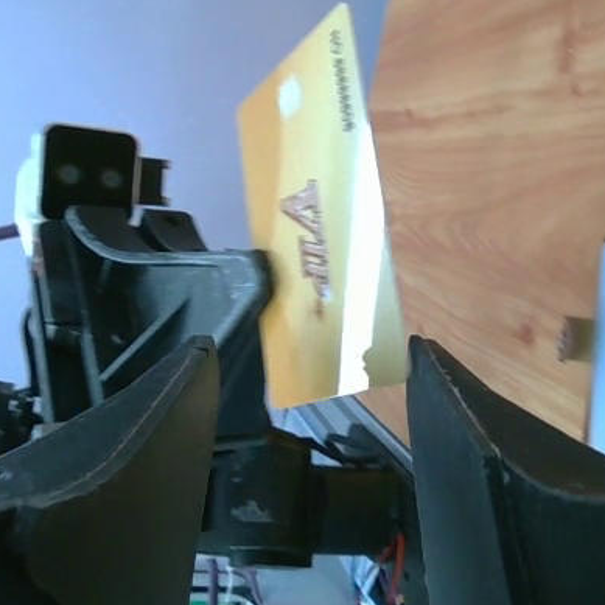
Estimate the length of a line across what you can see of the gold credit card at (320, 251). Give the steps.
Actual size ≈ 8.4 cm
Edge pixels: (292, 51), (341, 394)
Apparent size = √((341 − 292)² + (394 − 51)²) = 346 px
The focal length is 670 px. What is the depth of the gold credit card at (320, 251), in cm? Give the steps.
Distance = focal length × actual size ÷ apparent size = 670 × 8.4 ÷ 346 = 16.3 cm
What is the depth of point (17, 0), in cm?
63.2
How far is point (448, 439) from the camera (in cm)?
9.9
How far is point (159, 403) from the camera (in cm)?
10.4
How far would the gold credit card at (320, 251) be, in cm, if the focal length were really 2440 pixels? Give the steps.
Distance = focal length × actual size ÷ apparent size = 2440 × 8.4 ÷ 346 = 59.2 cm
